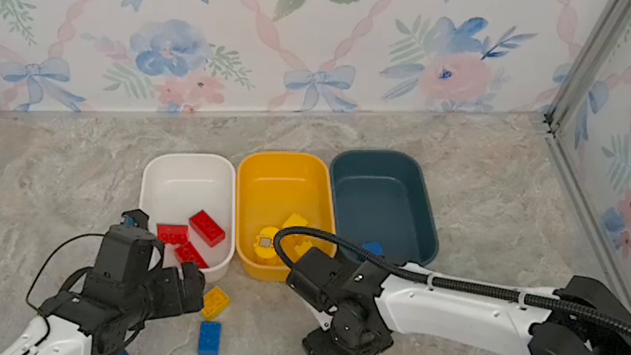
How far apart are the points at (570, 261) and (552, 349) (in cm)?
64.1
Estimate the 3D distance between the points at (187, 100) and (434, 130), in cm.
51.2
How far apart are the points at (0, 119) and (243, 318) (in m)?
0.68
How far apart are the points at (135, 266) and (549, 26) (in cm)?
89.5
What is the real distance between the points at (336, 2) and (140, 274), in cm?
63.7
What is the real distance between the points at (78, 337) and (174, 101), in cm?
73.1
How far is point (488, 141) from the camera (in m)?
1.20
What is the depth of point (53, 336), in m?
0.58
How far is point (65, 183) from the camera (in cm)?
112.4
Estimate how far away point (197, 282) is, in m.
0.80
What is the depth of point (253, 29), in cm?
110.8
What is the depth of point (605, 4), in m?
1.06
